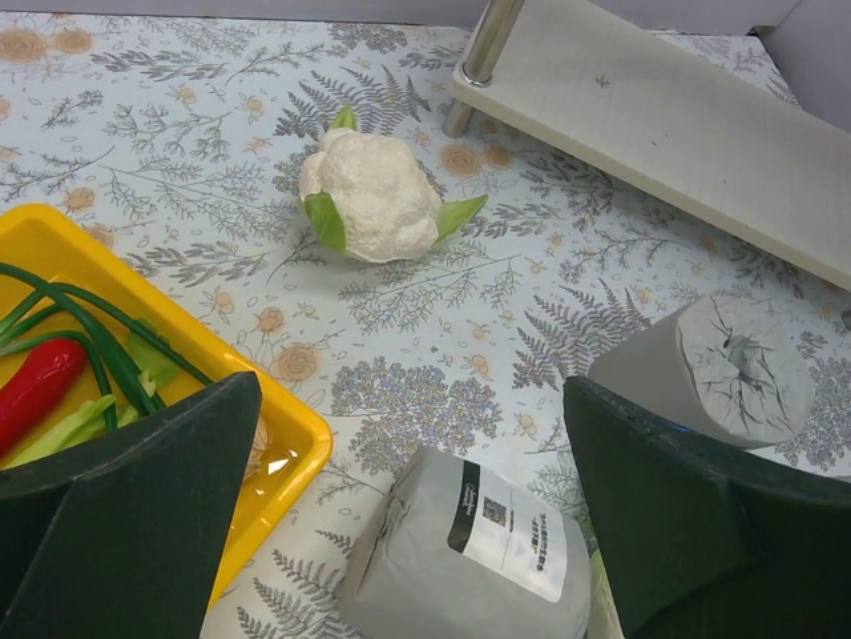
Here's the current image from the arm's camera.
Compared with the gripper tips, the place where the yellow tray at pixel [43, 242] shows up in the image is higher.
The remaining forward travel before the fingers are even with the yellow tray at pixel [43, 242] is 16.4 cm.
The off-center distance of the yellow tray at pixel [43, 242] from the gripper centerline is 23.4 cm to the left.
